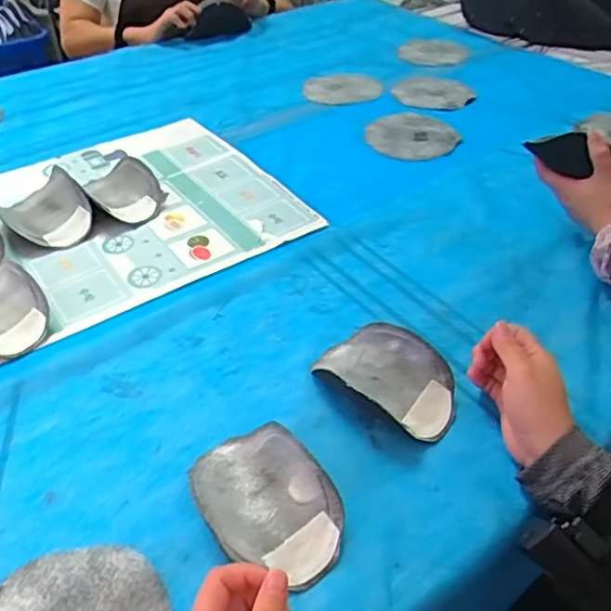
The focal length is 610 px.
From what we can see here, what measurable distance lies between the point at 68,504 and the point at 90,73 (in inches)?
38.19

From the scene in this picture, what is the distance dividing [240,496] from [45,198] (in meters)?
0.534

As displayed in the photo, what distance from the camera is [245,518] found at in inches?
19.31

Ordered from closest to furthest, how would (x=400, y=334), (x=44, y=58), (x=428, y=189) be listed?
(x=400, y=334) → (x=428, y=189) → (x=44, y=58)

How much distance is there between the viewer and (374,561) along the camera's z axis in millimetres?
475

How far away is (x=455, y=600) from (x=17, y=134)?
952mm

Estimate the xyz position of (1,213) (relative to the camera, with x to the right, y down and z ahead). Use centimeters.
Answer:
(-39.7, -12.1, 80.2)

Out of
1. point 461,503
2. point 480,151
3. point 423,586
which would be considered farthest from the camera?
point 480,151

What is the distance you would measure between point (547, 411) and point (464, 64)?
1043 mm

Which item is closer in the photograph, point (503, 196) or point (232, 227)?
point (232, 227)

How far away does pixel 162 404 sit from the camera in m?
0.593

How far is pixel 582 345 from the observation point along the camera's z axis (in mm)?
655

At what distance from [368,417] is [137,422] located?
216 mm

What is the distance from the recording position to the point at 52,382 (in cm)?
60.8

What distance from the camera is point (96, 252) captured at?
0.768 meters

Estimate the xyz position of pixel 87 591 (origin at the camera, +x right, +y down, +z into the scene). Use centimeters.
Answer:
(-15.9, 20.9, 44.9)

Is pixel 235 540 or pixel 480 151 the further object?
pixel 480 151

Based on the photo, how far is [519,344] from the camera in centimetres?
55.3

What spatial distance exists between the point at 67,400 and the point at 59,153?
52.9cm

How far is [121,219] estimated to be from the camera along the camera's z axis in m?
0.810

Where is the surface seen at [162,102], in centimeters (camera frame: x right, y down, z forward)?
(-25.5, -36.3, 109.8)

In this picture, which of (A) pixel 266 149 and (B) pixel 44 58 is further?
(B) pixel 44 58

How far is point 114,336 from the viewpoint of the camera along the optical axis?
0.660m
